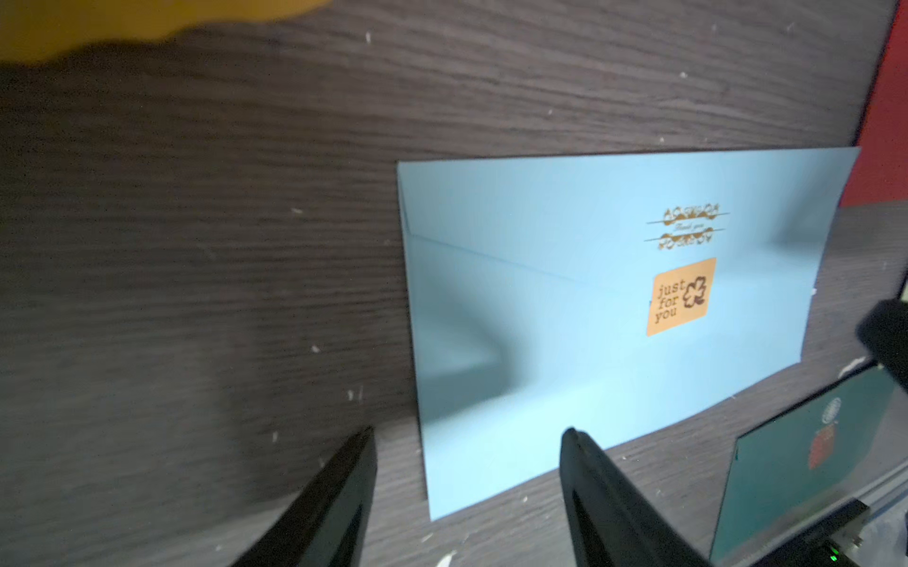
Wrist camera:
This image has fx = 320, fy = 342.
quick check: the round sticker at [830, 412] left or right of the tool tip Right.
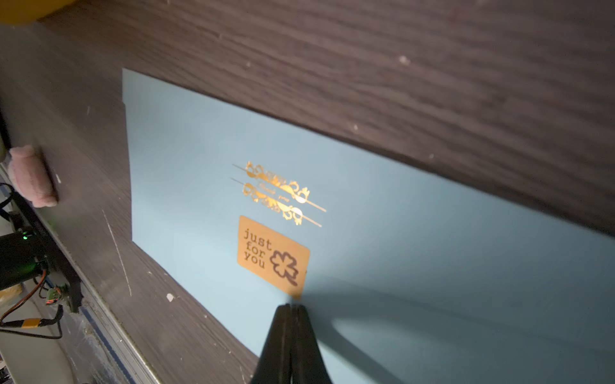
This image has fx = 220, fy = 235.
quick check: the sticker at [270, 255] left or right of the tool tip Left.
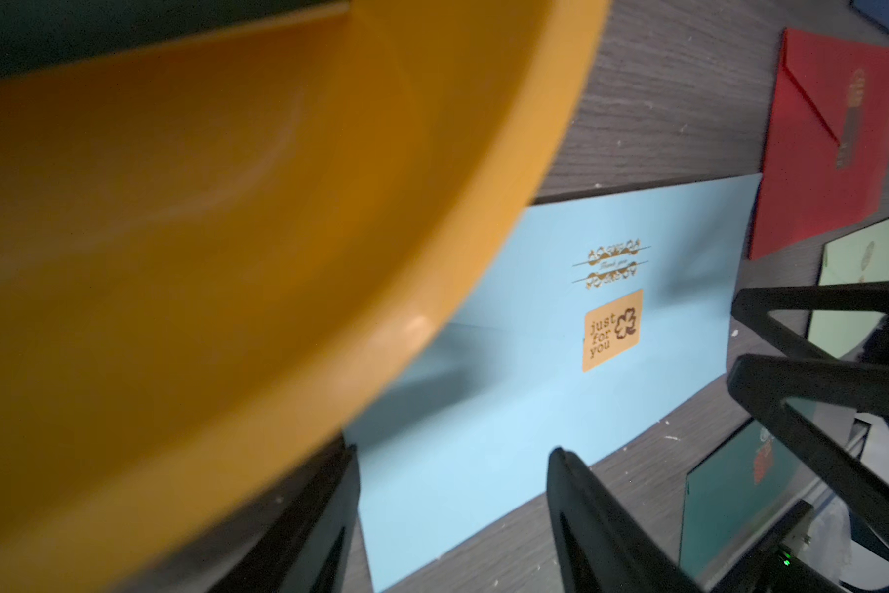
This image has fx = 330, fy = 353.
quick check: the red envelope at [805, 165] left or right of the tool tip Right.
